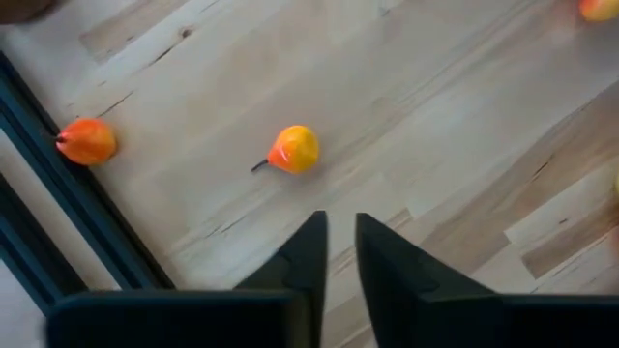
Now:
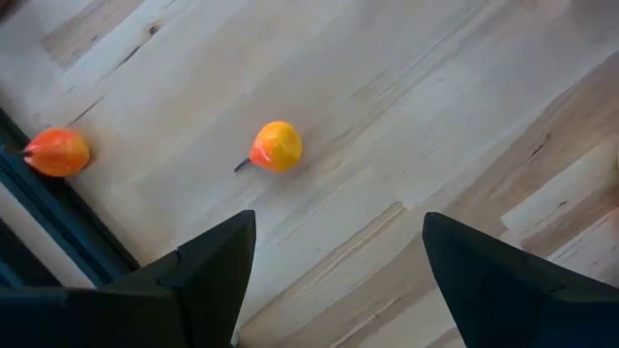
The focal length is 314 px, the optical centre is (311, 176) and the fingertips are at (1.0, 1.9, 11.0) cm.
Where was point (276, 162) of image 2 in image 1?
[293, 164]
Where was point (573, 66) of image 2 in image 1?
[576, 92]
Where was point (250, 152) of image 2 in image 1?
[268, 153]
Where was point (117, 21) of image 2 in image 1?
[153, 23]
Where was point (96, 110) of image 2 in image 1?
[124, 104]
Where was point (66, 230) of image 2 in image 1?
[87, 217]
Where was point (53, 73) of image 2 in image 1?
[88, 68]
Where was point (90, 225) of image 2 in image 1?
[109, 214]
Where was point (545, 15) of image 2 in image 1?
[552, 45]
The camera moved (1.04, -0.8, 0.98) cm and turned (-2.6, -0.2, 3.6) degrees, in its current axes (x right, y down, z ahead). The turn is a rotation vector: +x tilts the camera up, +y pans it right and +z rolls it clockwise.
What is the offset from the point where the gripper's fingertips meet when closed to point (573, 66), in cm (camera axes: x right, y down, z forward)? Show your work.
In image 1: (576, 92)
Lens distortion: small
Without the rotation = (576, 92) rotated by (2.6, 0.2, -3.6) degrees = (575, 59)
Shift in y = 59 - 66 = -7 px, too small to triangulate
Depth ≈ 20.8 cm
Right of the camera ≈ 17.6 cm
Down from the camera ≈ -7.4 cm
Offset = (right, down, depth) - fingertips = (17.6, -7.4, 20.8) - (1.0, 1.9, 11.0) = (16.6, -9.3, 9.8) cm
If I closed now, would that point be between the fingertips? no
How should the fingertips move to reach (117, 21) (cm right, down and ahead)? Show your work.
In image 1: (153, 23)
Lens distortion: small
Without the rotation = (153, 23) rotated by (2.6, 0.2, -3.6) degrees = (141, 16)
Shift in x = 141 - 117 = 24 px
Pixels from centre = 141 - 311 = -170 px
Depth = (focal length · move right - pixels from centre · move ahead) / shift = (314 · 1.04 - (-170) · 0.98) / 24 = (326.56 - (-166.6)) / 24 = 493.16 / 24 = 20.5 cm
Right of the camera ≈ -12.8 cm
Down from the camera ≈ -10.2 cm
Offset = (right, down, depth) - fingertips = (-12.8, -10.2, 20.5) - (1.0, 1.9, 11.0) = (-13.8, -12.1, 9.5) cm
If I closed now, would that point be between the fingertips? no
